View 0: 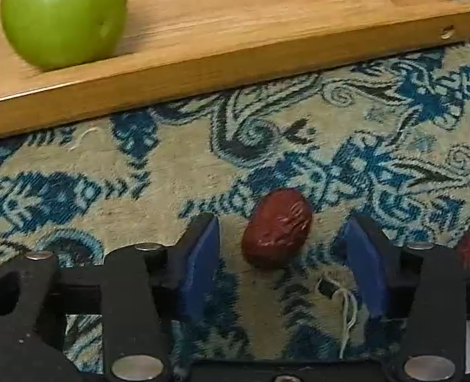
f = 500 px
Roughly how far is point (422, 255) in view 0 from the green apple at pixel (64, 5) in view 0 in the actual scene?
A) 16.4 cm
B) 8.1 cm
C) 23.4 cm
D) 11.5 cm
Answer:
A) 16.4 cm
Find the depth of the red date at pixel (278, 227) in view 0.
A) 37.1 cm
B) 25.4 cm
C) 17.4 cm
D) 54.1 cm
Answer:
C) 17.4 cm
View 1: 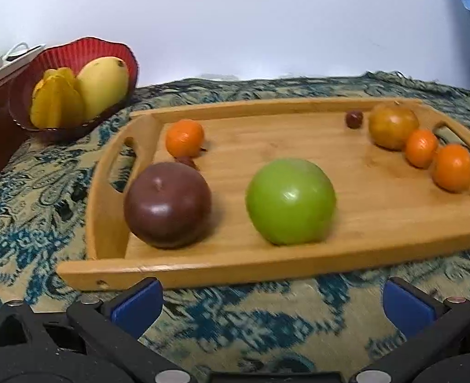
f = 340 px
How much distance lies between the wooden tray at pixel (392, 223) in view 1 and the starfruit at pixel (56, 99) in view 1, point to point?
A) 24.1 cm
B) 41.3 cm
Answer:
B) 41.3 cm
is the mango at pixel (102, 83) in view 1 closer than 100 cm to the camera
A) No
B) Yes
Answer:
B) Yes
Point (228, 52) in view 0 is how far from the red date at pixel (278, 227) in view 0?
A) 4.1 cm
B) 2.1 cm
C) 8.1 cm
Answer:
C) 8.1 cm
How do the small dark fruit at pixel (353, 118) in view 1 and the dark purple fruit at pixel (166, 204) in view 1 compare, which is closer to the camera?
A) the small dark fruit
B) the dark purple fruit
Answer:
B) the dark purple fruit
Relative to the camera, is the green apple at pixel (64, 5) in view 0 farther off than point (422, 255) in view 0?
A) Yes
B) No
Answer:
A) Yes
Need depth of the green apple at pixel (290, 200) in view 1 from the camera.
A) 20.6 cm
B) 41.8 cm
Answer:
A) 20.6 cm
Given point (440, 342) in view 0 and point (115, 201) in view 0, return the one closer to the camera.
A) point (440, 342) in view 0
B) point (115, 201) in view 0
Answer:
A) point (440, 342) in view 0
